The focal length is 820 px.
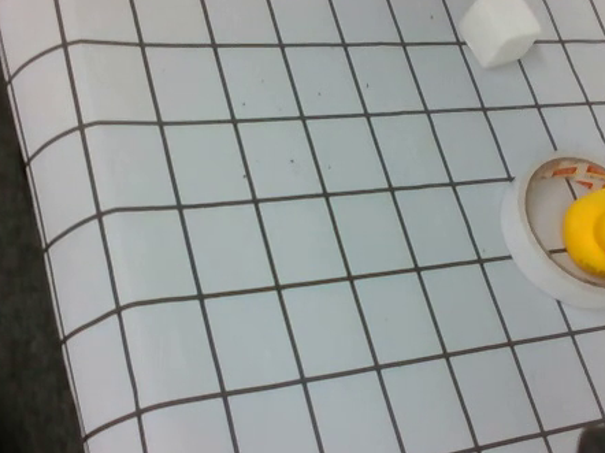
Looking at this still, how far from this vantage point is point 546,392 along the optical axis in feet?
1.380

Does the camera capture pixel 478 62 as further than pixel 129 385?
Yes

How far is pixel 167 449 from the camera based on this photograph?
34.8cm

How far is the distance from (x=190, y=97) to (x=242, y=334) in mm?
125

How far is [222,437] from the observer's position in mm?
355

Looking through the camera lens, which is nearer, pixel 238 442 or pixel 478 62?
pixel 238 442

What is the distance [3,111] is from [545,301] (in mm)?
1068

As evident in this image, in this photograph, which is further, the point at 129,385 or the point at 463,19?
the point at 463,19

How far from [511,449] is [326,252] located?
0.431 ft

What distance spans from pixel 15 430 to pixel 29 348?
0.380 feet

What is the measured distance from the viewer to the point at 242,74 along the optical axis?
434 mm

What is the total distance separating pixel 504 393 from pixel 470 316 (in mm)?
42

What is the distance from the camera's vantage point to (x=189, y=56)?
42.8 centimetres

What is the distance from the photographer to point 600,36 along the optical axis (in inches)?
21.42

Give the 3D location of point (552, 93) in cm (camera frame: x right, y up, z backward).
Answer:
(15.1, 8.0, -50.7)

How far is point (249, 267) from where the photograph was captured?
0.392m

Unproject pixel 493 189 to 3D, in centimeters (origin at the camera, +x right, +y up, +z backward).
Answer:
(10.6, 2.0, -46.1)

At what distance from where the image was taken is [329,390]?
1.248ft

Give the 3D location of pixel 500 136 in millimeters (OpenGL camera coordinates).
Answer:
(113, 52, -479)

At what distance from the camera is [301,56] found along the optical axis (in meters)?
0.452

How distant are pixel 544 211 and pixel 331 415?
0.179 m
